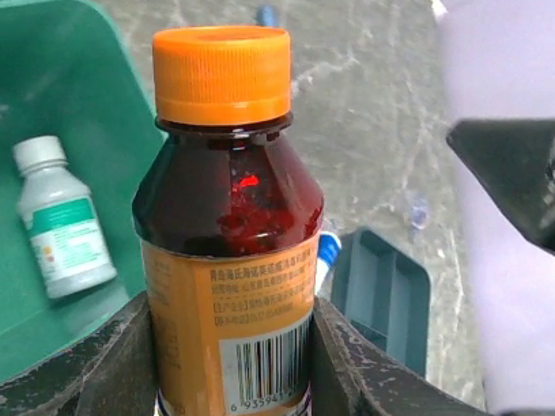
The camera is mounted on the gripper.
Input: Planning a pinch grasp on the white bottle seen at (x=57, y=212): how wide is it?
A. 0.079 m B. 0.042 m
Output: B
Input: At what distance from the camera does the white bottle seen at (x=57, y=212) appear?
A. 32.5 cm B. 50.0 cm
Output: A
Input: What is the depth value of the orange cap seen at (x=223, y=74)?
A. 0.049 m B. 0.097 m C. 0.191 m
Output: B
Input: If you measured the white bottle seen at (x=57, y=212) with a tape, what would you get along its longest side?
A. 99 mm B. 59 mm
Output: A
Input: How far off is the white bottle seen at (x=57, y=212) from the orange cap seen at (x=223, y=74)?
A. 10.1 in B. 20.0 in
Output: A
